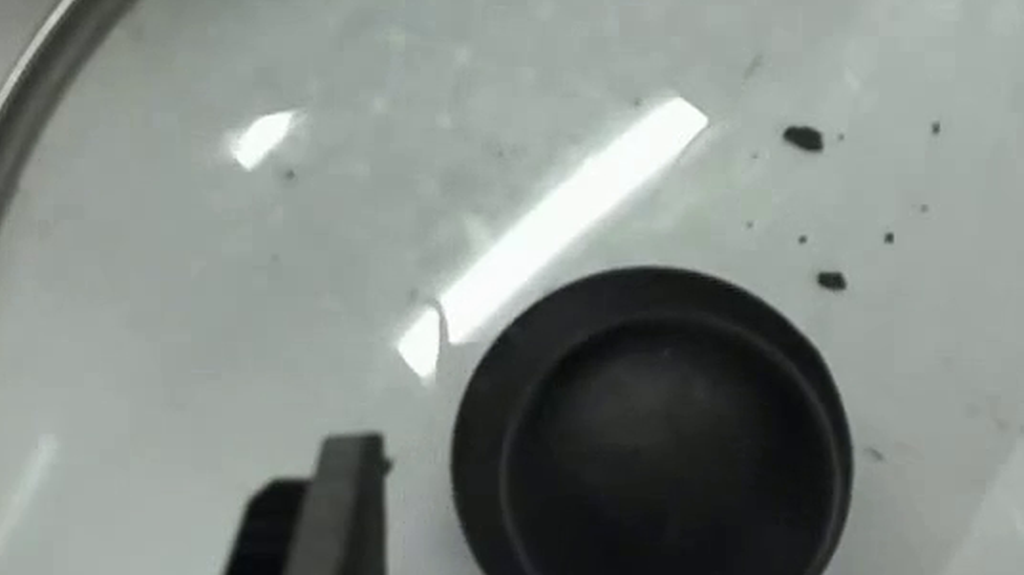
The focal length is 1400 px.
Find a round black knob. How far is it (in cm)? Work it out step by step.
Location: (654, 447)
Endpoints: (453, 465), (851, 465)
Apparent size = 851 - 453 = 398 px
Physical size ≈ 5.6 cm
Distance = focal length × physical size / apparent size = 1400 × 5.6 / 398 = 19.7 cm
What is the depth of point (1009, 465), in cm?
24.4
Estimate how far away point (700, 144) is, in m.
0.25
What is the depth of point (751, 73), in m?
0.25
